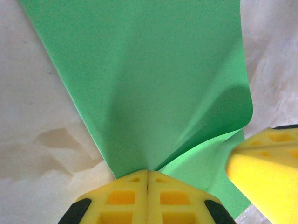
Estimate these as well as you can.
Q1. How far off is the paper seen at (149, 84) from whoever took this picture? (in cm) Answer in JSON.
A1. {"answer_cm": 7.9}

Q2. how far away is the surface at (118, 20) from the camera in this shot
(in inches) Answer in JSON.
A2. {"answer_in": 2.5}

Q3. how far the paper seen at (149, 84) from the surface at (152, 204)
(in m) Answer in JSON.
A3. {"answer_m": 0.046}

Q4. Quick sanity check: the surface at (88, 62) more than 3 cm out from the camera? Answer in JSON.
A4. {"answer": true}

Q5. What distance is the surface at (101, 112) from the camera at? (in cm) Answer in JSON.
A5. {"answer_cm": 7.0}

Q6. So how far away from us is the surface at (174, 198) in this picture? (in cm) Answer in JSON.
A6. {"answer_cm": 7.2}

